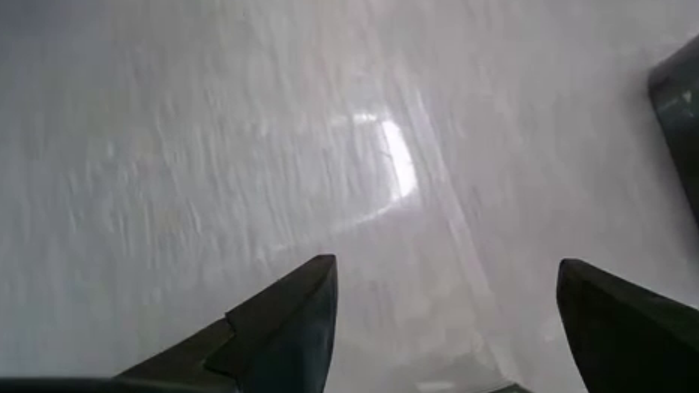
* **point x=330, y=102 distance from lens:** 12 in
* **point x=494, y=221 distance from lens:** 12 in
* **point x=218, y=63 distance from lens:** 12 in
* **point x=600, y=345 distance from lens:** 3 in
